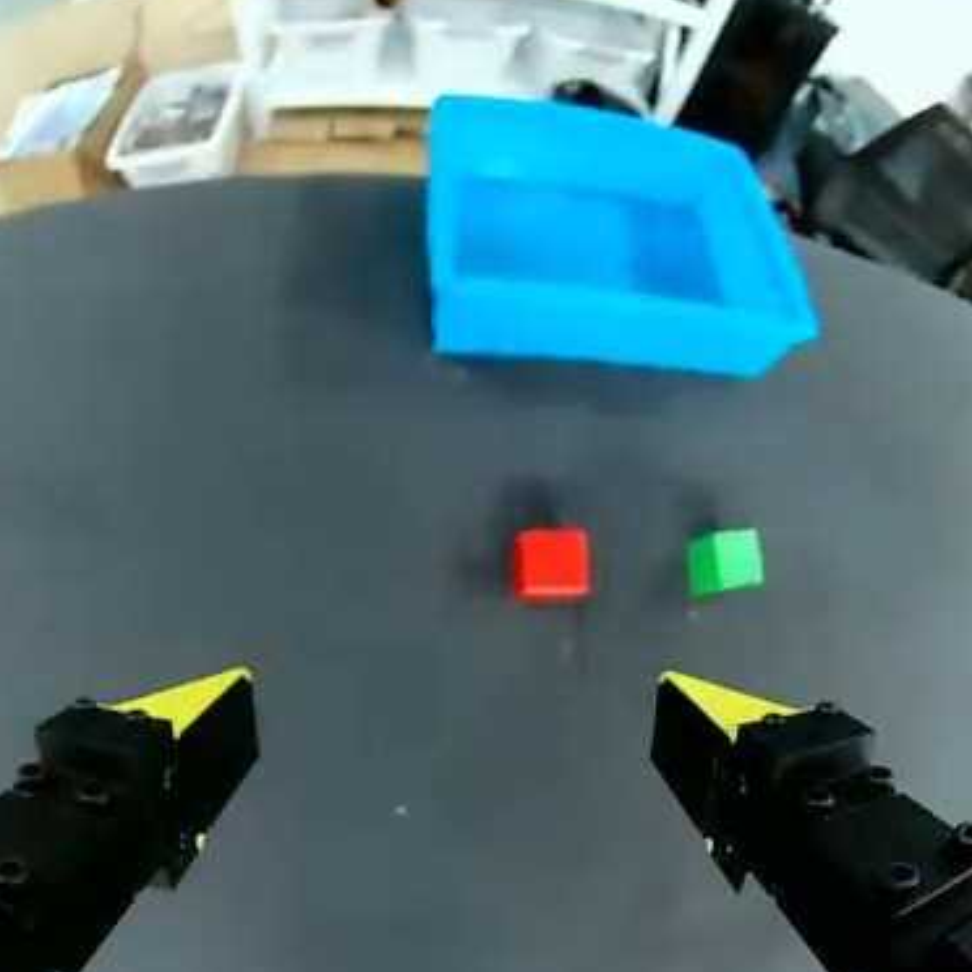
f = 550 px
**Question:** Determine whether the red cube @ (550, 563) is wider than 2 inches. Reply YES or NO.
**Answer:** NO.

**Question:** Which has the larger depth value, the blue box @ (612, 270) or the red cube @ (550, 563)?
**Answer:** The blue box.

